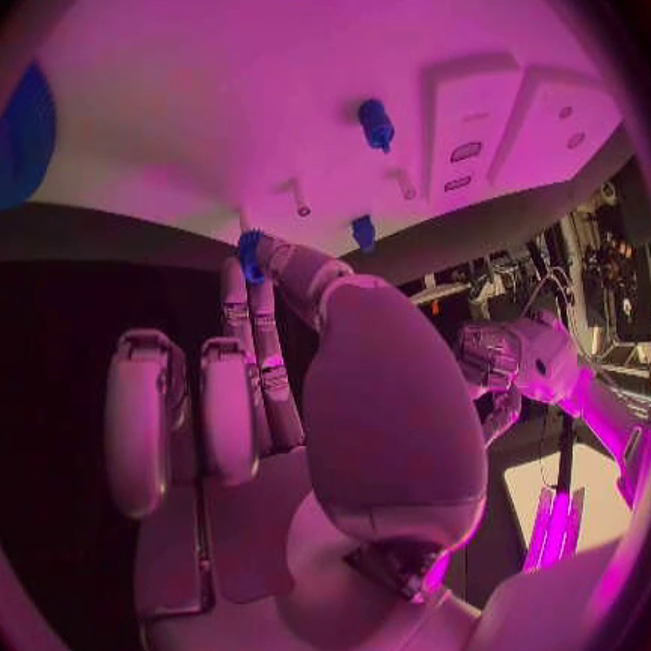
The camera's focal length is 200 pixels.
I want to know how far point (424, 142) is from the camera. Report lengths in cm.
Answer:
Approx. 9.9 centimetres.
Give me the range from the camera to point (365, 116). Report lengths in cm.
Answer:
Approx. 7.6 centimetres.
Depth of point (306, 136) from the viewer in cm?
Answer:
Approx. 8.4 centimetres.
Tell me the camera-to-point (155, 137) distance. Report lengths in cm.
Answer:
Approx. 5.1 centimetres.
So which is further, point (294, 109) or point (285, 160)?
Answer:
Point (285, 160).
